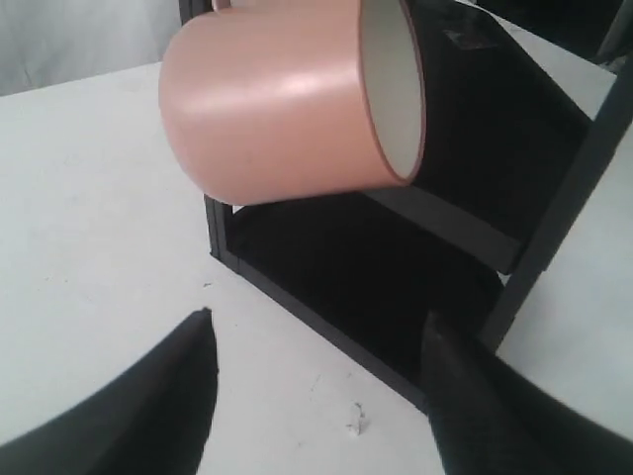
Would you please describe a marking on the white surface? The white surface has a few small dark specks and a small greyish mark near the bottom of the view.
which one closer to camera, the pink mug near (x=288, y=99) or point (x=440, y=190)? the pink mug near (x=288, y=99)
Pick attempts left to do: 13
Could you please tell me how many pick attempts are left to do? 13 pick attempts
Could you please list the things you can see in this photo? I can see a pink mug, a black rack or shelf, a white surface and two dark, blurry gripper fingers.
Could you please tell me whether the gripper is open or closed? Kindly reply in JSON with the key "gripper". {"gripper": "open"}
